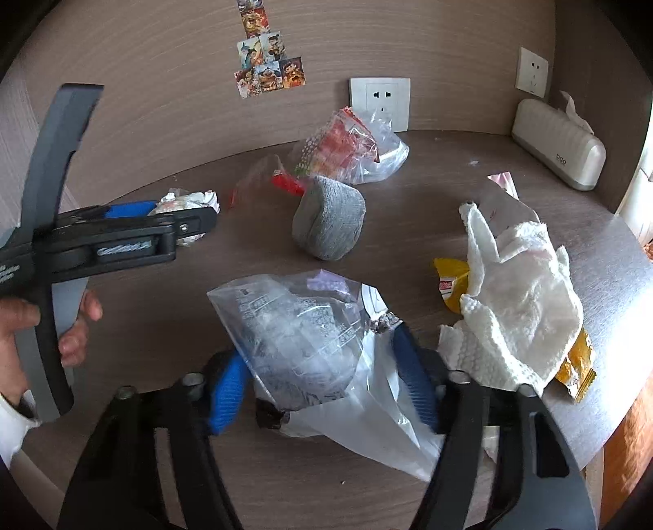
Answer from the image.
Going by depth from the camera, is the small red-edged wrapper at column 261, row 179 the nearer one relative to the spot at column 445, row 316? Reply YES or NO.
NO.

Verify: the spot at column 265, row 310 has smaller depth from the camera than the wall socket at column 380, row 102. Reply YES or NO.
YES.

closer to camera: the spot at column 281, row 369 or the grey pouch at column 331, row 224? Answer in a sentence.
From the camera's viewpoint, the closer of the spot at column 281, row 369 and the grey pouch at column 331, row 224 is the spot at column 281, row 369.

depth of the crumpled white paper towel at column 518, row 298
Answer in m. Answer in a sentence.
Seen from the camera, the crumpled white paper towel at column 518, row 298 lies at a depth of 0.113 metres.

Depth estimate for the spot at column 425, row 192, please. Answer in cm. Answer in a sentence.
The spot at column 425, row 192 is at a depth of 22.0 centimetres.

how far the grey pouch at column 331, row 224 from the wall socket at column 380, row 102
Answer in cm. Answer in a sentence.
The wall socket at column 380, row 102 lies at a distance from the grey pouch at column 331, row 224 of about 24.2 centimetres.

